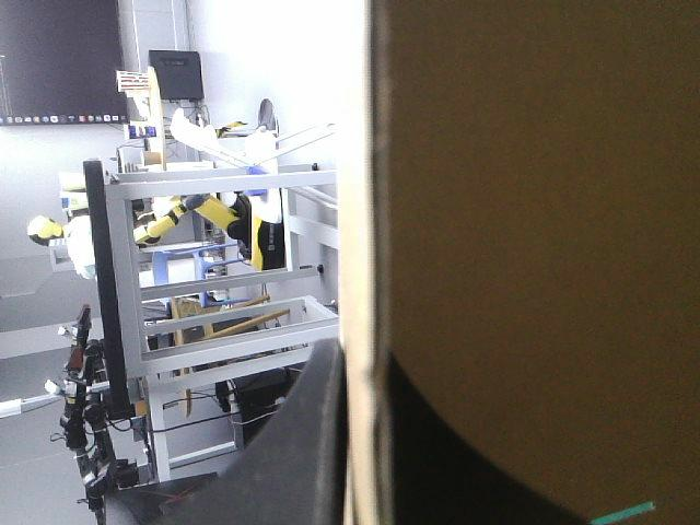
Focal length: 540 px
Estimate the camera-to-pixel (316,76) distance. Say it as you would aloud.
Two hundred fifty-eight centimetres.
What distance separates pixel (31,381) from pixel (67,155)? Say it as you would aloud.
One hundred sixty-seven centimetres.
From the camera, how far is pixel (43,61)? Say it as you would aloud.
Three hundred ninety-eight centimetres.
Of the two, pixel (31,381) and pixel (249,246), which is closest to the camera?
Pixel (249,246).
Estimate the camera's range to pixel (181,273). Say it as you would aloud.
Three hundred seventy-one centimetres.
